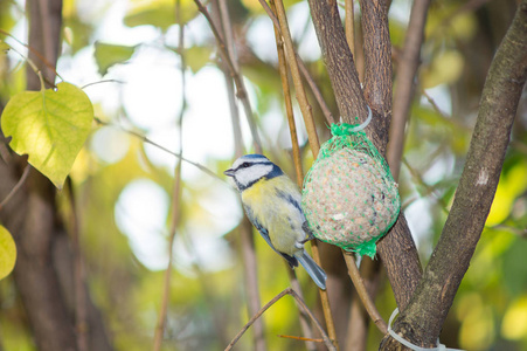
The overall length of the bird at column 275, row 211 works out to 11.8 centimetres.
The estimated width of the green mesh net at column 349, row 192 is 6.0 centimetres.
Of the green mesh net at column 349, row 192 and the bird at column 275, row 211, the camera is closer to the green mesh net.
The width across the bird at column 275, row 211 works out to 4.1 centimetres.
